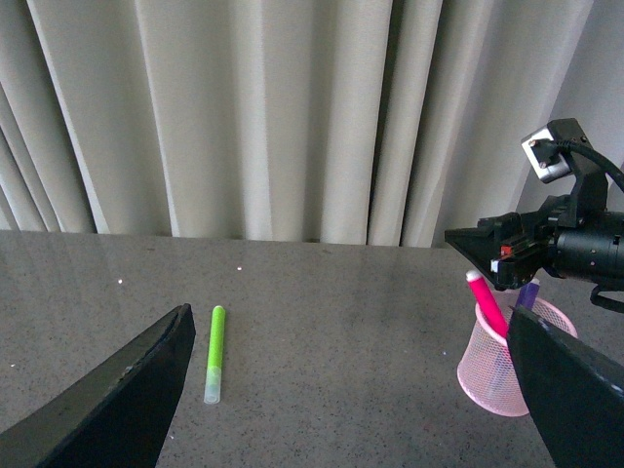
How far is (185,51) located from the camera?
0.509m

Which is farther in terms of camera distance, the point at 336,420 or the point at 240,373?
the point at 240,373

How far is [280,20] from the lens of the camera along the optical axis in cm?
48.0

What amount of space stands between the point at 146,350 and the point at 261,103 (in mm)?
499

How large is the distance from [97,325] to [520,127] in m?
0.633

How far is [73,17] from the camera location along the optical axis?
0.477 metres

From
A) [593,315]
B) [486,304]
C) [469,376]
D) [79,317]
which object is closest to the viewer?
[486,304]

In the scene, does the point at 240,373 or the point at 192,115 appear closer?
the point at 240,373

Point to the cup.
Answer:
(507, 374)

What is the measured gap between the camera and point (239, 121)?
0.579 meters

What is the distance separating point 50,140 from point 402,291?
1.825ft

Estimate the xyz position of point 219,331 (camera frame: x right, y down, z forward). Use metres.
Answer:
(-0.109, 0.109, 0.459)

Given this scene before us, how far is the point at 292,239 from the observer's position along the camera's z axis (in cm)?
67.2

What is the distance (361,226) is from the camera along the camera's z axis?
655mm

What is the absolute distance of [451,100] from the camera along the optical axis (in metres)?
0.531

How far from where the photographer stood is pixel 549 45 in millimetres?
502

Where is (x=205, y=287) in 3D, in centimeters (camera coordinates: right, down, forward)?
(-15.0, 6.7, 54.8)

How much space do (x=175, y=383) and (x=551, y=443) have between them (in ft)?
0.279
